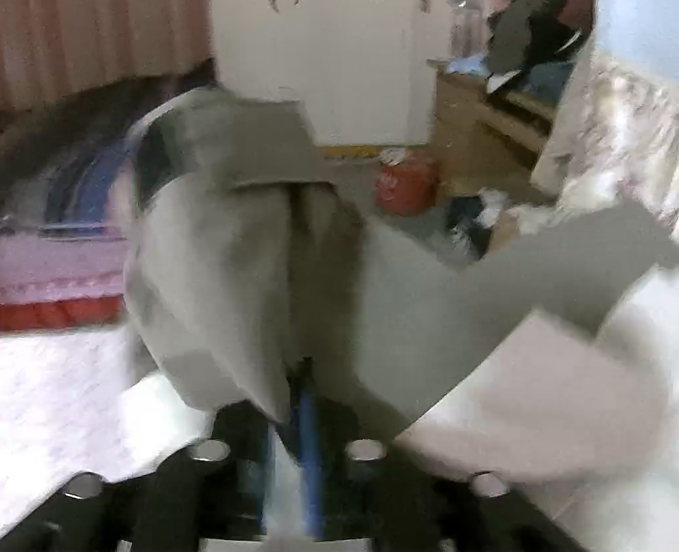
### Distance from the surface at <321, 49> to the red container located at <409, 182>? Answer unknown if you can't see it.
Close to 0.96 meters.

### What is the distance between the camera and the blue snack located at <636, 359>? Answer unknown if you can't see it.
unknown

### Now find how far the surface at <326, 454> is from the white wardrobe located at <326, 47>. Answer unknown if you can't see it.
About 2.40 meters, straight-line.

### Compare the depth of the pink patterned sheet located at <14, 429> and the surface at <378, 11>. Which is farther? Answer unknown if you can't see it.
The surface at <378, 11> is deeper.

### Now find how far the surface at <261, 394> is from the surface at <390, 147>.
That's roughly 2.60 meters.

